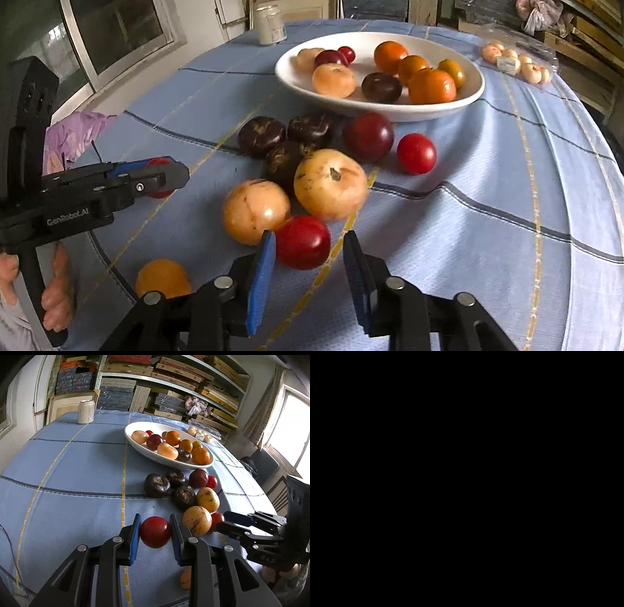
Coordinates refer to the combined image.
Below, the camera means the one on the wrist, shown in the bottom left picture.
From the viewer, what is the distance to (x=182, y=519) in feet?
0.54

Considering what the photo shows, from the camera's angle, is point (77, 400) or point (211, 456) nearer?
point (211, 456)

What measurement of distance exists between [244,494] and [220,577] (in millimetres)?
333

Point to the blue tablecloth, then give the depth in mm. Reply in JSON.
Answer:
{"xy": [77, 471], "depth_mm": 186}

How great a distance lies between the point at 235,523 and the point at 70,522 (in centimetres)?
25.6

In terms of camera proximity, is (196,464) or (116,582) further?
(196,464)

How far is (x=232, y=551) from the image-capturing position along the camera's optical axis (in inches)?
2.41

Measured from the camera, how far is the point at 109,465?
219mm

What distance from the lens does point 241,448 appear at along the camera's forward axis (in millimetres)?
1341

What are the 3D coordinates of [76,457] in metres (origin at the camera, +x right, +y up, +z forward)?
(-0.170, 0.065, 0.211)

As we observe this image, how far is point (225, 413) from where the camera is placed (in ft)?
4.12

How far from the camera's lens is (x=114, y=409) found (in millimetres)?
1118

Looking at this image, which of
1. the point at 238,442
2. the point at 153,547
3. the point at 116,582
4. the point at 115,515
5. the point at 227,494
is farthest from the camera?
the point at 238,442

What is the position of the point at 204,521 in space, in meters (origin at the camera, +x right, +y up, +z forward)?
(0.065, -0.046, 0.146)

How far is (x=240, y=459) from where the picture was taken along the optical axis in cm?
122.5

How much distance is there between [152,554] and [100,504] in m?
0.10

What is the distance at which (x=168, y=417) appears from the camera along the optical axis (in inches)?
50.12

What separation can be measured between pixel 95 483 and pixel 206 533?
202mm
